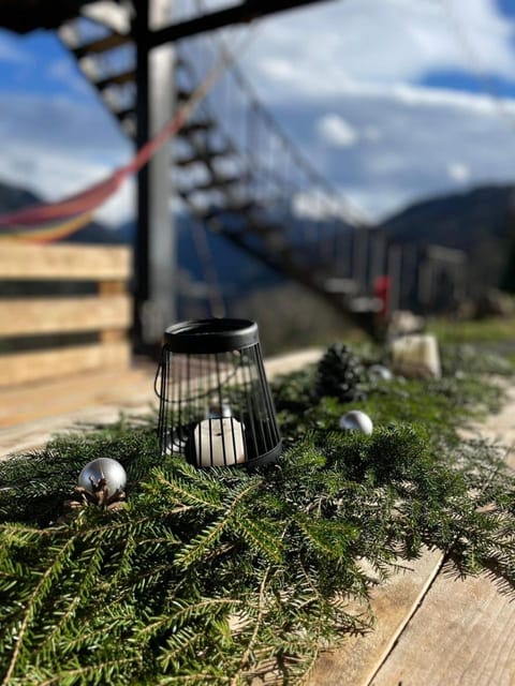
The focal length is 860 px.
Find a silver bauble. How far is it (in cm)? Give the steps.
Position in the image: (105, 473)
Endpoints: (78, 475), (126, 475)
Apparent size = 126 − 78 = 48 px
Actual size ≈ 5.3 cm
Distance from the camera = focal length × actual size / apparent size = 860 × 5.3 / 48 = 95.0 cm
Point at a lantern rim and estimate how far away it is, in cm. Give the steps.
Position in the image: (211, 336)
Endpoints: (164, 339), (258, 332)
Apparent size = √((258 − 164)² + (339 − 332)²) = 94 px
Actual size ≈ 11.1 cm
Distance from the camera = focal length × actual size / apparent size = 860 × 11.1 / 94 = 101.6 cm
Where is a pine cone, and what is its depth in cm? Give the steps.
Position in the image: (339, 374)
Endpoints: (333, 345), (346, 402)
Apparent size = √((346 − 333)² + (402 − 345)²) = 58 px
Actual size ≈ 9.4 cm
Distance from the camera = focal length × actual size / apparent size = 860 × 9.4 / 58 = 139.4 cm
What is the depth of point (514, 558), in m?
0.983
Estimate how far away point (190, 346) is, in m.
1.010
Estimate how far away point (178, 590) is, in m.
0.892
